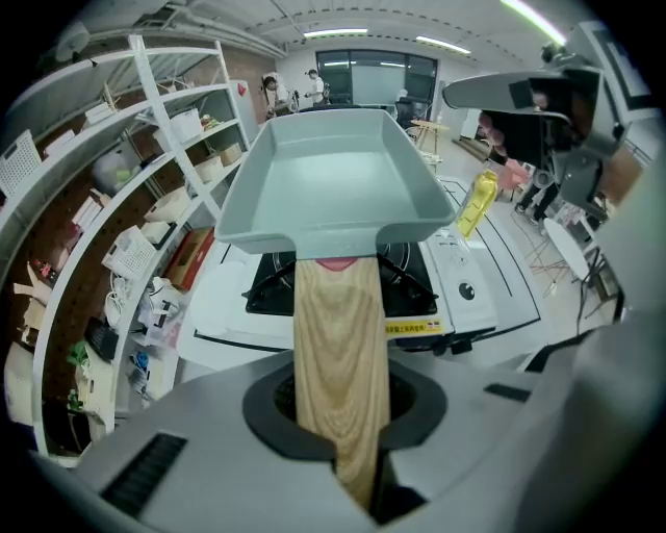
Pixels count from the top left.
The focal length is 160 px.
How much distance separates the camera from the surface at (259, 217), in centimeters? The camera is 12.3 cm from the surface at (259, 217).
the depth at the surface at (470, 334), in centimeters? Estimated at 13.5 cm.
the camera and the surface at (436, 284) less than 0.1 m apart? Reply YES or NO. NO.
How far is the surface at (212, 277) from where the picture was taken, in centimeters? It's about 28.9 cm away.
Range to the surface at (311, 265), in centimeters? The camera is 8.0 cm from the surface at (311, 265).
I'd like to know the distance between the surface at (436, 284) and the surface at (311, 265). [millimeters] Best guess: 160 mm.
